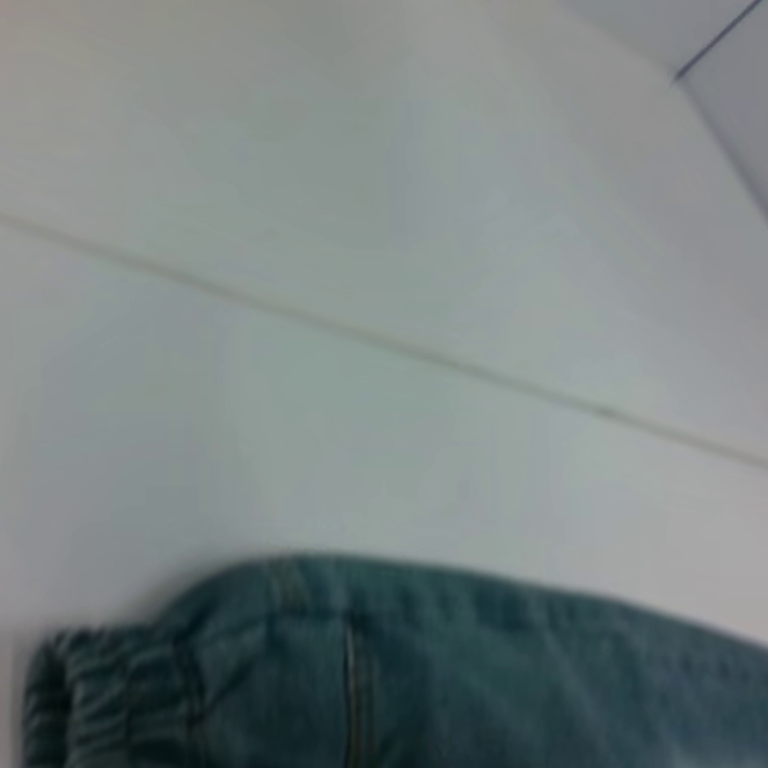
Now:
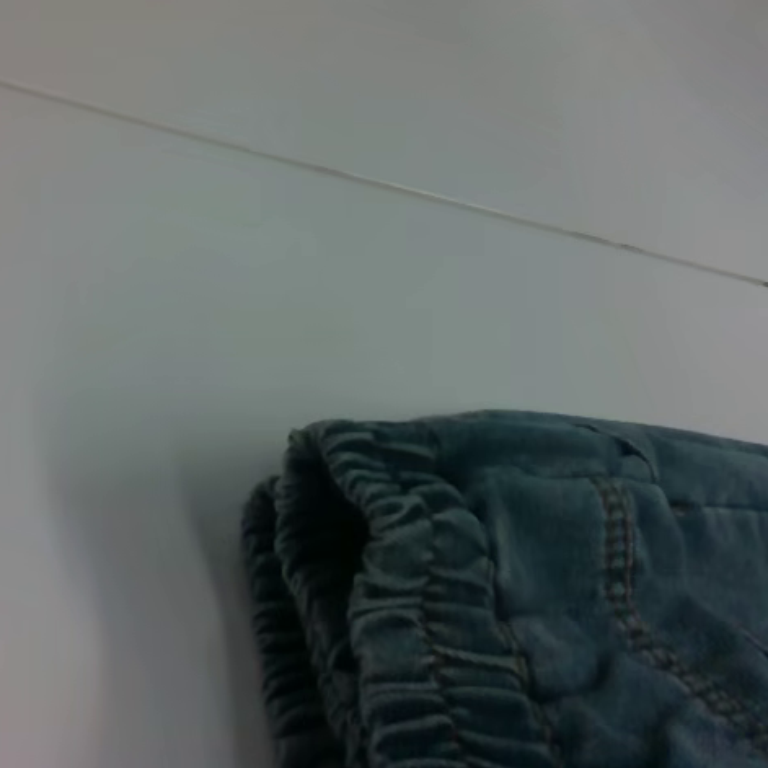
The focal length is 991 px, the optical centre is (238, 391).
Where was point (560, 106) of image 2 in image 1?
[435, 189]
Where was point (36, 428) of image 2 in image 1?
out of view
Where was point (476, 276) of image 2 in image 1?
[319, 371]
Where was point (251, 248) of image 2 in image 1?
[95, 337]
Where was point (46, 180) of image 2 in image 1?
out of view
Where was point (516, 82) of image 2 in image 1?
[396, 161]
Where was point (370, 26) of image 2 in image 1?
[259, 96]
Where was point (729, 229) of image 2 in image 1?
[578, 324]
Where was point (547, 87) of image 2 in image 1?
[426, 168]
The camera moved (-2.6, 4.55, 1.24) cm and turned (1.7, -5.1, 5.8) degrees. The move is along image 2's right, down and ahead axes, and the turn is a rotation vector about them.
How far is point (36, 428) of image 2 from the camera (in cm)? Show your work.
Match in image 1: out of view, so can't triangulate
Depth ~ 26.1 cm
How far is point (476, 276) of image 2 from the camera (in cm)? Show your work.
Match in image 1: (319, 371)
Lens distortion: small
With the camera's turn undone = (319, 371) rotated by (-1.7, 5.1, -5.8) degrees = (408, 388)
Shift in y = 388 - 276 = 112 px
Pixels from centre = 388 - 391 = -3 px
Depth = (focal length * move down - pixels from centre * move ahead) / shift = (991 * 4.55 - (-3) * 1.24) / 112 = (4509.05 - (-3.72)) / 112 = 4512.77 / 112 = 40.3 cm
